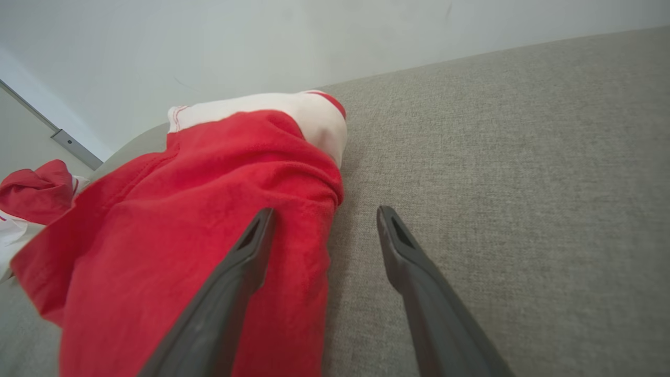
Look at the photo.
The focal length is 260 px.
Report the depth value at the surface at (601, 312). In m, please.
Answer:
The camera is 0.080m from the surface at (601, 312).
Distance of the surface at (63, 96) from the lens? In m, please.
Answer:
The depth is 0.694m.
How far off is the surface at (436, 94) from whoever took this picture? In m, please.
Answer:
Close to 0.196m.
